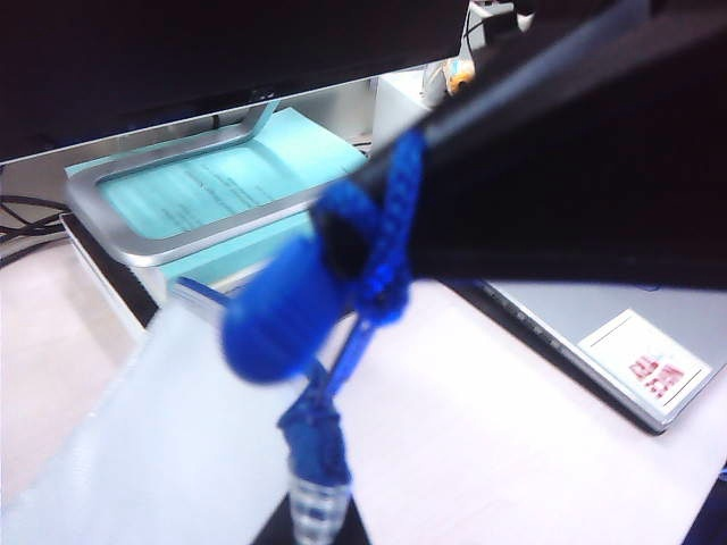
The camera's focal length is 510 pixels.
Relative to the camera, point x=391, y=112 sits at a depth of 65.9 centimeters.
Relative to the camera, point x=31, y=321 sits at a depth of 44.7 centimeters.
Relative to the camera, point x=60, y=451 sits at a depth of 36.3 centimeters.
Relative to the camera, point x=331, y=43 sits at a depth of 44.0 centimeters.
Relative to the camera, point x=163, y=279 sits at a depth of 37.9 centimeters.
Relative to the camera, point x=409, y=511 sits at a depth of 36.6 centimeters.
